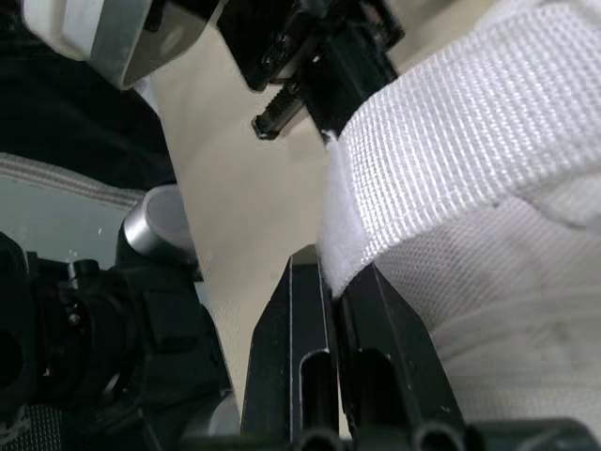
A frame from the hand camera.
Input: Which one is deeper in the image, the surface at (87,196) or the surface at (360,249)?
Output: That's the surface at (87,196).
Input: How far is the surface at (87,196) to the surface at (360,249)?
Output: Estimated: 0.827 metres.
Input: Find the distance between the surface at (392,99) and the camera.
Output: Depth: 0.074 metres.
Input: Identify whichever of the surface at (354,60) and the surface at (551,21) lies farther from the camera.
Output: It's the surface at (354,60).
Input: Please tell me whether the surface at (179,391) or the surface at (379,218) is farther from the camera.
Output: My answer is the surface at (179,391).
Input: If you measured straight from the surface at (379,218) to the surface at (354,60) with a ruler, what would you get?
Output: Estimated: 0.080 metres.
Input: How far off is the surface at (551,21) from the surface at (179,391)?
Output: Looks like 0.326 metres.
